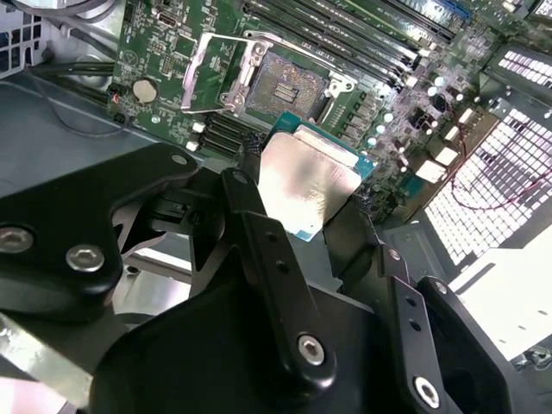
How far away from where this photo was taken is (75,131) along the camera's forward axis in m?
0.281

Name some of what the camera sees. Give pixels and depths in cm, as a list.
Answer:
- cpu cover [210, 73]: 29.3 cm

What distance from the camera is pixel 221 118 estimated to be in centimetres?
31.3

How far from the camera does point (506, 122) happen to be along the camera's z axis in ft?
0.883

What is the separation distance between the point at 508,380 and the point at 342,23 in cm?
26.0

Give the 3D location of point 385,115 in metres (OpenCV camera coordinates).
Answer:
(0.098, -0.080, 0.303)

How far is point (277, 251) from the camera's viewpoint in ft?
0.270

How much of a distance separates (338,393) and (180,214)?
0.067 meters

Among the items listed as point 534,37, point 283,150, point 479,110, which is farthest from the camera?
point 479,110

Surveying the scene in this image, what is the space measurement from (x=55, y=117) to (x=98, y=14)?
3.67 inches

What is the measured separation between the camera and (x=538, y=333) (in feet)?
1.544

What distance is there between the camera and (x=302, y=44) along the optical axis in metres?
0.276

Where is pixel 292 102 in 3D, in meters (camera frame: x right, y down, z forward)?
(0.016, -0.091, 0.304)

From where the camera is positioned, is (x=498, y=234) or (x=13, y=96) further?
(x=13, y=96)

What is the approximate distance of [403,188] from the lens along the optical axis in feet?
1.160

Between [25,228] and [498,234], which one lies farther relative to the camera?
[498,234]

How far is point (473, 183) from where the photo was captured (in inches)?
10.99

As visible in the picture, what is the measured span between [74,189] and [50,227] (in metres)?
0.014
